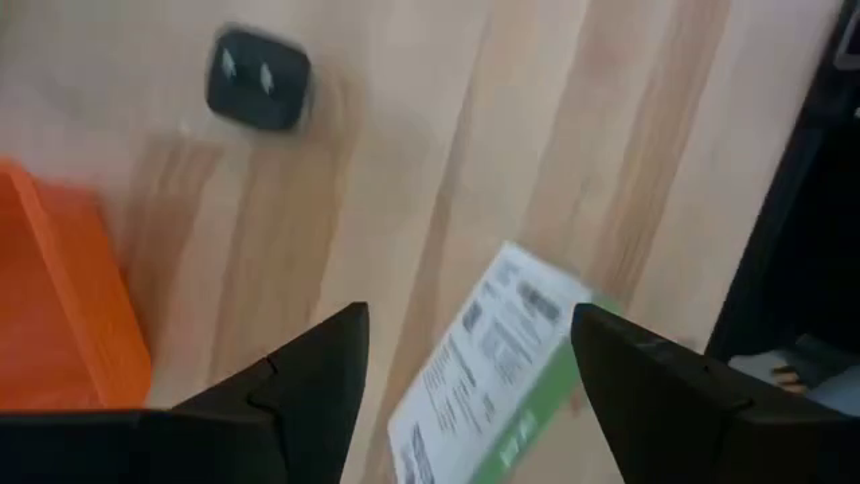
Suppose the robot is aiming for the small black plug block seen at (258, 78) but is positioned above the flat green-and-white labelled packet seen at (500, 352) by mistake. To fix this, should it move left or right? Return JSON. -> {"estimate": "left"}
If the small black plug block seen at (258, 78) were pushed a little toward the left edge of the frame, would it get farther from the centre? Return JSON. -> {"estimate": "yes"}
